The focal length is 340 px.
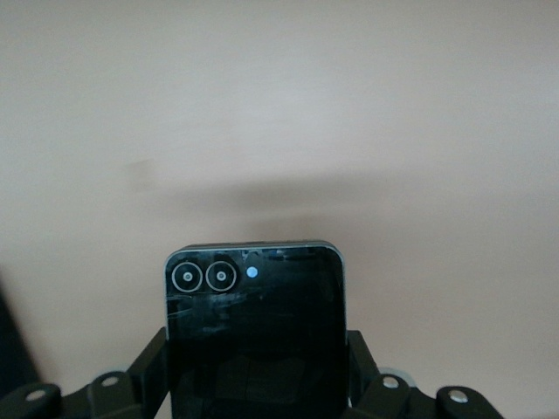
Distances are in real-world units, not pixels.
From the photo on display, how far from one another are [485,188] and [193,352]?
1.066 ft

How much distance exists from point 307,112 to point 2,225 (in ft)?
1.053

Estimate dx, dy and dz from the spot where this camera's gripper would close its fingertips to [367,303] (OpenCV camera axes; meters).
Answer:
(0.101, 0.033, 0.195)

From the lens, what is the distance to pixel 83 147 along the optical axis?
320 millimetres

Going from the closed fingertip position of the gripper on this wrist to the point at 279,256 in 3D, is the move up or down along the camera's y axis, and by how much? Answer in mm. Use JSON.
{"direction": "up", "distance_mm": 46}

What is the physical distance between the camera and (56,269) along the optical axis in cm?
34.3

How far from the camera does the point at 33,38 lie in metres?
0.300

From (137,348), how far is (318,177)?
0.870 ft

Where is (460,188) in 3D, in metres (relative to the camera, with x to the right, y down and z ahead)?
(0.179, -0.025, 0.337)

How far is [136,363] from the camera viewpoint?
4.79 inches

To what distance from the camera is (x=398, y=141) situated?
0.327m

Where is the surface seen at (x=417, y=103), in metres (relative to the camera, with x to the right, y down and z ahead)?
(0.128, -0.104, 0.320)

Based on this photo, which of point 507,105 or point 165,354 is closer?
point 165,354

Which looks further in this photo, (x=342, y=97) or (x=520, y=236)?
(x=520, y=236)

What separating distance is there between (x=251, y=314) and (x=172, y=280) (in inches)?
1.32

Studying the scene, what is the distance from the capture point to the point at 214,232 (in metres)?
0.340

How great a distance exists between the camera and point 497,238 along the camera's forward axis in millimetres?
349

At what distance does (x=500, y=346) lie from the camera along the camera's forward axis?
0.373m

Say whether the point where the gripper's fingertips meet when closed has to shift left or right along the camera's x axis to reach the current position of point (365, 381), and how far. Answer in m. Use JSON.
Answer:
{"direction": "right", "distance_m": 0.039}

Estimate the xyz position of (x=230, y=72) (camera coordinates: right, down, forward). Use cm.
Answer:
(-4.8, -13.0, 31.0)

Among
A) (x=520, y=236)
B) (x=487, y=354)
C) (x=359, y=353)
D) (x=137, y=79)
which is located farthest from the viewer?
(x=487, y=354)

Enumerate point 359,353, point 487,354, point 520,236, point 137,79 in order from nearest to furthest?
point 359,353, point 137,79, point 520,236, point 487,354

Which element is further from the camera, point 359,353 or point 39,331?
point 39,331

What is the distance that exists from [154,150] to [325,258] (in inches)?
9.81

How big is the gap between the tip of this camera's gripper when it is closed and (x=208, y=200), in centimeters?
19.5

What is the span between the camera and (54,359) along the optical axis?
36.2 centimetres

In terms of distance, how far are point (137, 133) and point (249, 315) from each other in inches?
9.95
